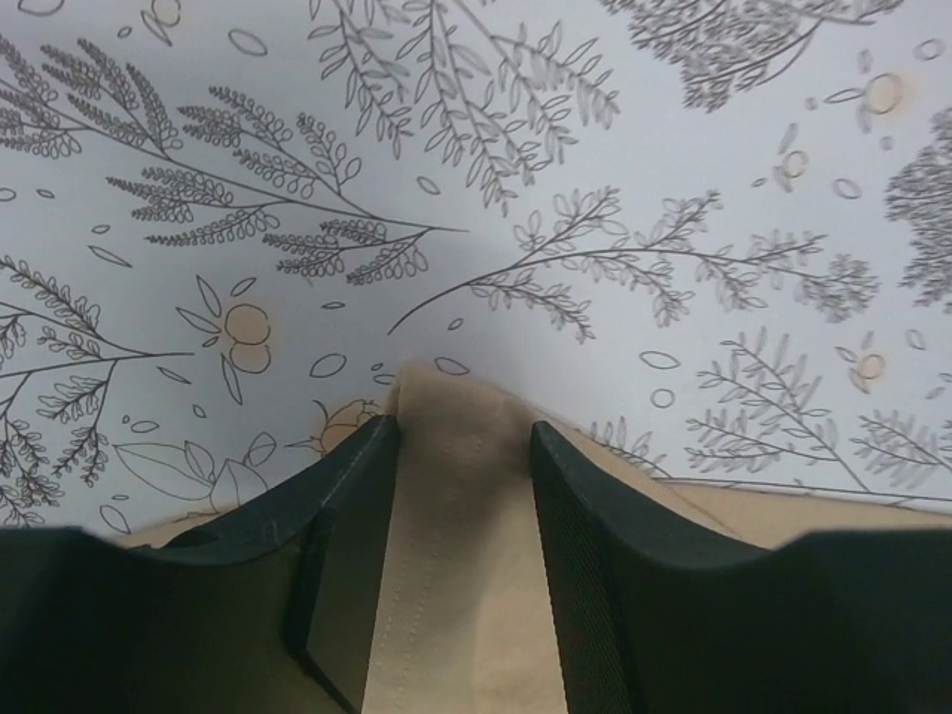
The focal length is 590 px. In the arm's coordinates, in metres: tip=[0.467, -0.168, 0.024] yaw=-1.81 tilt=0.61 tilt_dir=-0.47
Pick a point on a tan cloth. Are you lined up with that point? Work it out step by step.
Tan cloth: at (464, 638)
Where the gripper would land if it went straight down: (458, 433)
Gap right in the image ≈ 0.001 m
Gap up in the image ≈ -0.064 m
Image right, in the arm's axes = (cos(yaw), sin(yaw)) = (cos(-1.81), sin(-1.81)) = (-0.237, -0.972)
Image up, in the arm's axes = (-sin(yaw), cos(yaw)) = (0.972, -0.237)
Move = gap right * image right + gap up * image up = 0.001 * (-0.237, -0.972) + (-0.064) * (0.972, -0.237) = (-0.062, 0.014) m
Goal = tip + move = (0.467, -0.168) + (-0.062, 0.014) = (0.405, -0.154) m
Length of the move = sqrt((-0.062)^2 + 0.014^2) = 0.064 m
Lined up (within 0.02 m)? 0.064 >= 0.02, so no
